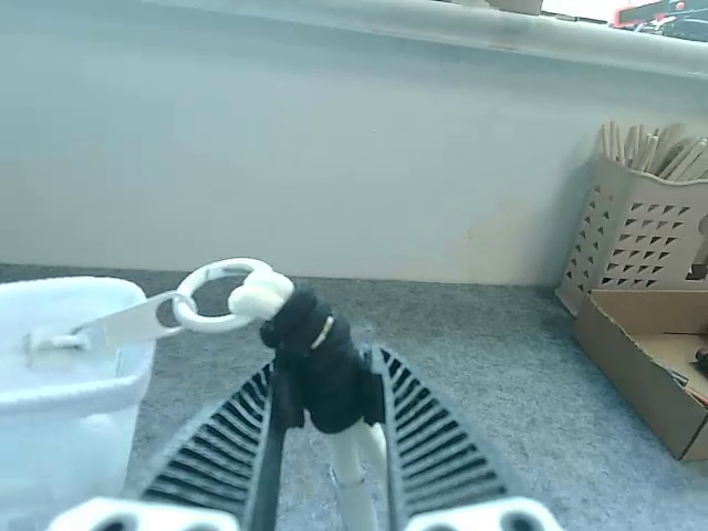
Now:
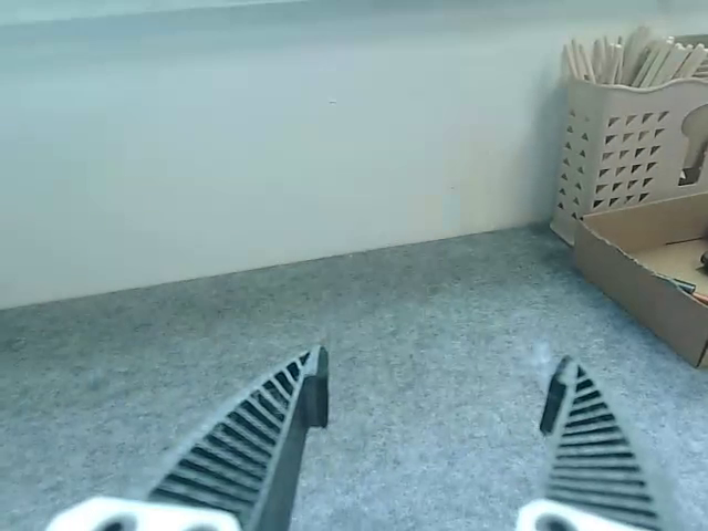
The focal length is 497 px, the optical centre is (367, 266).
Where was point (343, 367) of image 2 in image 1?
hidden
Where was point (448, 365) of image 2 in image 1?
hidden
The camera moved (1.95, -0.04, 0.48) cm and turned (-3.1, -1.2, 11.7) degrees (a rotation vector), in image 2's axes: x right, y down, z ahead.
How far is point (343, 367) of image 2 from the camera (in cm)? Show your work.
Match in image 1: hidden, so can't triangulate
Depth by eye ≈ 38.1 cm
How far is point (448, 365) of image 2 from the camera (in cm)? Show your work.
Match in image 1: hidden, so can't triangulate
Depth by eye ≈ 37.5 cm
